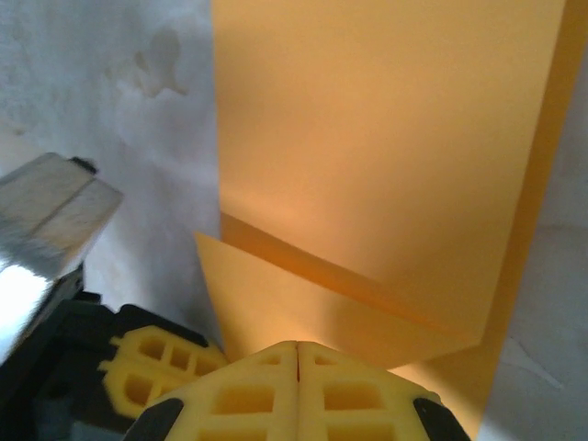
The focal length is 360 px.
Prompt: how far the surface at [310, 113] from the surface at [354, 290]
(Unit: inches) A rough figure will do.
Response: 2 inches

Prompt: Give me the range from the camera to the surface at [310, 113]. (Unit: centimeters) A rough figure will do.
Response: 10 centimeters

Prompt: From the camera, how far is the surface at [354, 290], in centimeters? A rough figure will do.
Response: 10 centimeters

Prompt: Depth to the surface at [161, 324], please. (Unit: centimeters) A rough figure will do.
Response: 15 centimeters

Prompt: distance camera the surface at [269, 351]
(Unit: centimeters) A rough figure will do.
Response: 8 centimeters

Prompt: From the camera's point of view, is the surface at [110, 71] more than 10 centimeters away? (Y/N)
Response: Y

